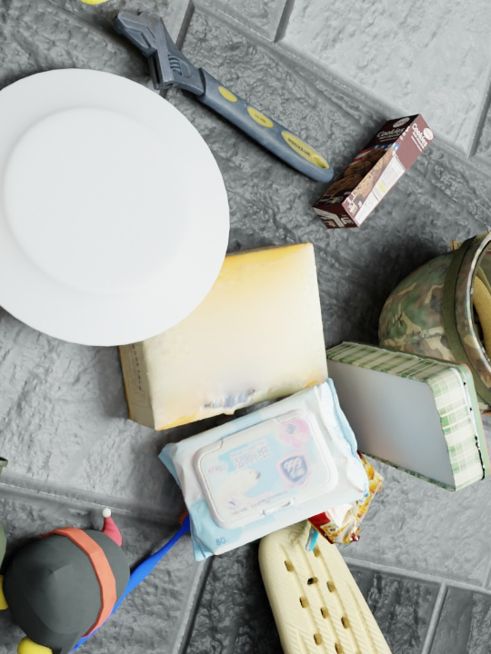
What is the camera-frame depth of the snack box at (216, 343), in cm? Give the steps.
Opposite edges: (119, 359), (321, 313)
Actual size across the line of sight ≈ 19.6 cm
Size in the image = √((321 - 119)² + (359 - 313)²) = 207 px
Focal length ≈ 830 px
Depth = focal length · actual size / size in the image = 830 · 19.6 / 207 = 78.6 cm
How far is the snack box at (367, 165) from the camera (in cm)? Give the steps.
Opposite edges: (422, 115), (326, 227)
Actual size across the line of sight ≈ 15.6 cm
Size in the image = √((422 - 326)² + (227 - 115)²) = 148 px
Depth = focal length · actual size / size in the image = 830 · 15.6 / 148 = 87.5 cm
